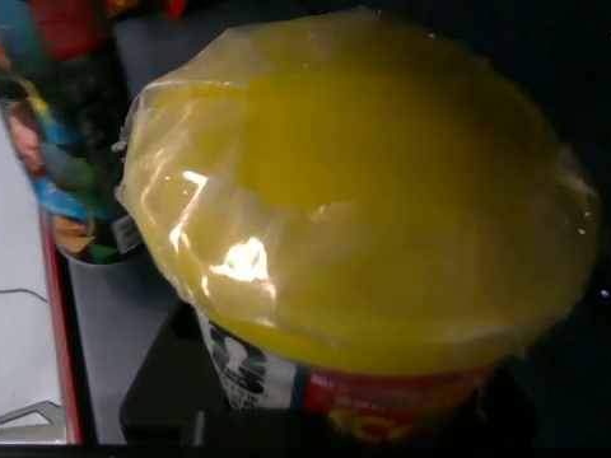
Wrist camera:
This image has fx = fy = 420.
> When you look at this picture and think about how far things are from the camera, which would you say is nearer, the spot at pixel <570, 51> or the spot at pixel <8, 258>?
spot at pixel <570, 51>
> Is it the spot at pixel <38, 318> or the spot at pixel <155, 297> that's closer to the camera?
spot at pixel <155, 297>
> Estimate how far from the lens the spot at pixel <10, 393> is. Use mm. A rough figure will do. Number only.
1032
> What's the z-distance of the spot at pixel <144, 285> from the camera? Use mm. A rough figure will do. Number only.
293
